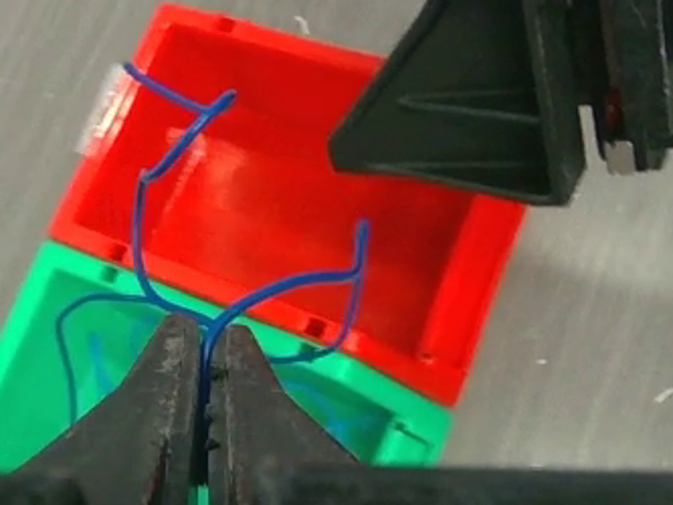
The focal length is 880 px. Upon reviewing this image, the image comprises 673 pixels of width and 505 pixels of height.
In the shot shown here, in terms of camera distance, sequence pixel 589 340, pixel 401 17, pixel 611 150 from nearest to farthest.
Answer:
1. pixel 611 150
2. pixel 589 340
3. pixel 401 17

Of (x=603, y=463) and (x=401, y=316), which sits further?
(x=401, y=316)

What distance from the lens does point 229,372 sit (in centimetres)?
11.5

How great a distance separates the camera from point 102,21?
0.479 m

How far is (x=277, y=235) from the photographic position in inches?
16.92

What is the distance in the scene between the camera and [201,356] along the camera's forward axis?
12.2 centimetres

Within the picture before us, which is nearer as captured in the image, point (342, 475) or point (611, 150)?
point (342, 475)

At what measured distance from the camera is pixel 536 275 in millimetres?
412

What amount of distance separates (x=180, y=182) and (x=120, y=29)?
0.104 meters

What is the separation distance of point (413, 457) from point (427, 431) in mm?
12

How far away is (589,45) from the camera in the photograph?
0.721ft

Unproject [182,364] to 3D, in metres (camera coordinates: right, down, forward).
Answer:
(-0.021, 0.015, 0.117)

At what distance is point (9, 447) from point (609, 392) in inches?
10.24

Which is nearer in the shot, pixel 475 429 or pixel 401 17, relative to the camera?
pixel 475 429

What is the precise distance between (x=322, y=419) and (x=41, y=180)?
0.199 metres

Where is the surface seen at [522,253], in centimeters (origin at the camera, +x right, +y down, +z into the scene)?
(8.3, 0.0, 41.5)

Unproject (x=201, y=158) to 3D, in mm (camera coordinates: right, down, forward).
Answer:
(-71, -49, 446)

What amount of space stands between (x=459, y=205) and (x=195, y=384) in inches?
12.80

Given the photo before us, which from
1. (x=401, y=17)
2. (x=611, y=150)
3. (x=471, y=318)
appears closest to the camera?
(x=611, y=150)

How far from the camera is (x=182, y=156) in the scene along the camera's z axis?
44.2cm

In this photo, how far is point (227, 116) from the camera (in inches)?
17.69

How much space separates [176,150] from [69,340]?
0.339 ft

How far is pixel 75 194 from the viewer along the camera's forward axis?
14.28 inches
